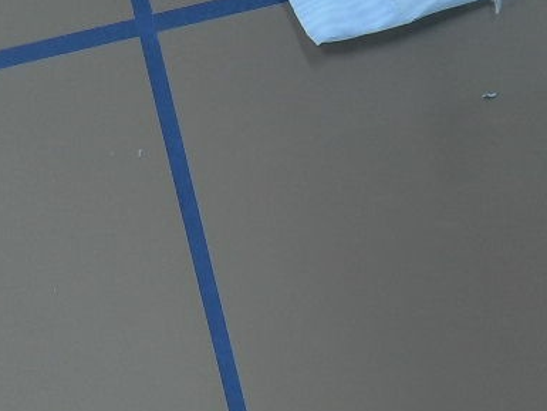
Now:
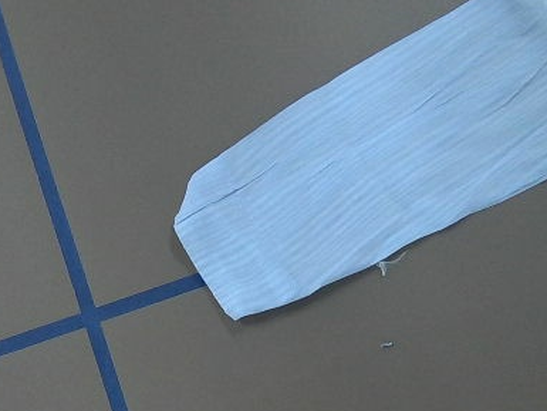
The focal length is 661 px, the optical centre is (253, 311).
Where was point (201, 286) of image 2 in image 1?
[280, 2]
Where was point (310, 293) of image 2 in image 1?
[409, 21]
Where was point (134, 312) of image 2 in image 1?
[198, 23]
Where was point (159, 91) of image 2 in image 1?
out of view
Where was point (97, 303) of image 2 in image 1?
[154, 9]
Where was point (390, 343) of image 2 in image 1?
[493, 94]
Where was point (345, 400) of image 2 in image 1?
[433, 154]
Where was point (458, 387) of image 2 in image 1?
out of view
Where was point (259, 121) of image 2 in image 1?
out of view
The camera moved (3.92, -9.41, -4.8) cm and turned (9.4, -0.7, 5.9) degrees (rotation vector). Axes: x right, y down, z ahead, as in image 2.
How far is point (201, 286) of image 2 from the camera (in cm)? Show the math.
In image 1: (280, 2)
Lens distortion: small
Corrected for the turn = (280, 2) rotated by (-9.4, 0.7, -5.9) degrees = (262, 124)
Parallax in y = 124 − 286 = -162 px
Pixels from centre = 124 − 311 = -187 px
Depth = (focal length × move down − pixels from centre × move ahead) ÷ parallax = (661 × (-9.41) − (-187) × (-4.8)) ÷ (-162) = (-6220.01 − 897.6) ÷ (-162) = -7117.61 ÷ (-162) = 43.9 cm
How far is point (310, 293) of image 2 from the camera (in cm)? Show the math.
In image 1: (409, 21)
Lens distortion: small
Corrected for the turn = (409, 21) rotated by (-9.4, 0.7, -5.9) degrees = (385, 128)
Parallax in y = 128 − 293 = -165 px
Pixels from centre = 128 − 311 = -183 px
Depth = (focal length × move down − pixels from centre × move ahead) ÷ parallax = (661 × (-9.41) − (-183) × (-4.8)) ÷ (-165) = (-6220.01 − 878.4) ÷ (-165) = -7098.41 ÷ (-165) = 43.0 cm
